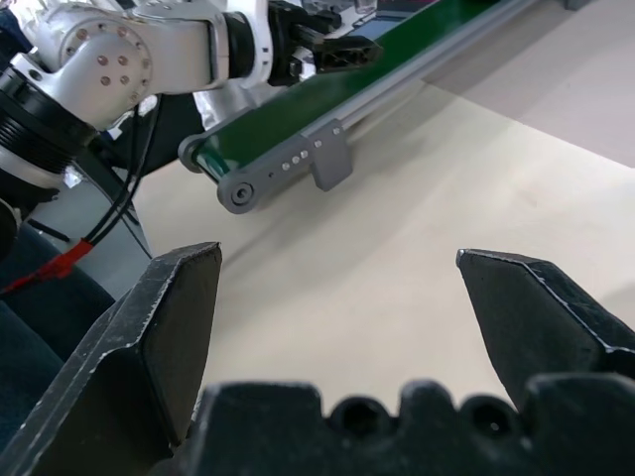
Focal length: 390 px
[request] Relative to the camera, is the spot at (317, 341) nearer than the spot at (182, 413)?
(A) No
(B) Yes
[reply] A
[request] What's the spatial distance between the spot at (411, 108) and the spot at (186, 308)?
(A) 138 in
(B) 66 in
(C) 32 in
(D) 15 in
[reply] D
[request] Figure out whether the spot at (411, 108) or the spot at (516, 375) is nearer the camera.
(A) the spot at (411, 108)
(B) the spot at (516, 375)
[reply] B
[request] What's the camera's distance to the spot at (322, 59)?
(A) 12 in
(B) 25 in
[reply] A
